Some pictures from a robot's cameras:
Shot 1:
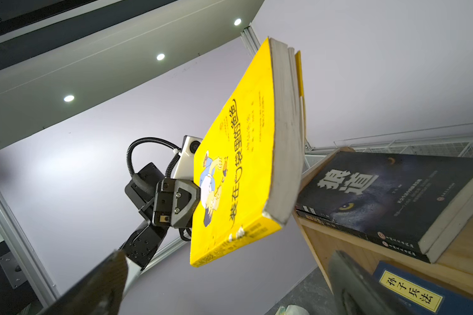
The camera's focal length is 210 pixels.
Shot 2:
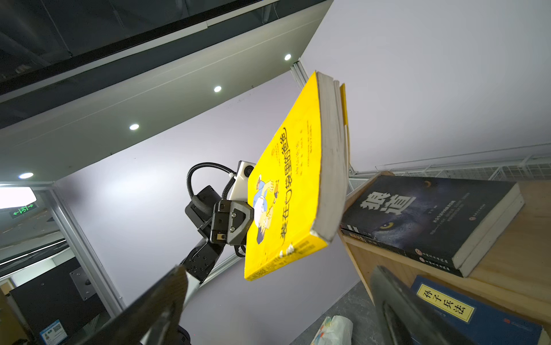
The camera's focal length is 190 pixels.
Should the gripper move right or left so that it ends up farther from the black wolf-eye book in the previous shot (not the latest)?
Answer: left
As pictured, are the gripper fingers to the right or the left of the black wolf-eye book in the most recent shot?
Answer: left
